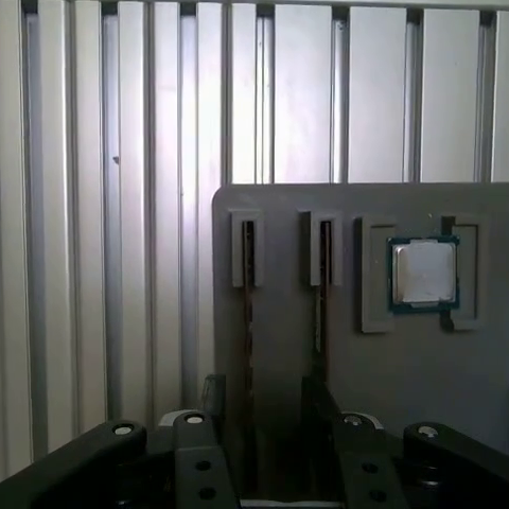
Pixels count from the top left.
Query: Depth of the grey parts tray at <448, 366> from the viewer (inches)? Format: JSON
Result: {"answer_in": 8.7}
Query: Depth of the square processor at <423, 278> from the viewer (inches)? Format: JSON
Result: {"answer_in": 8.1}
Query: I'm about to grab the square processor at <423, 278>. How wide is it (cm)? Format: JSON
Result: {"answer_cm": 3.4}
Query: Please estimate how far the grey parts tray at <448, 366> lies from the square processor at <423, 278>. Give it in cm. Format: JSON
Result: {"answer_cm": 5.4}
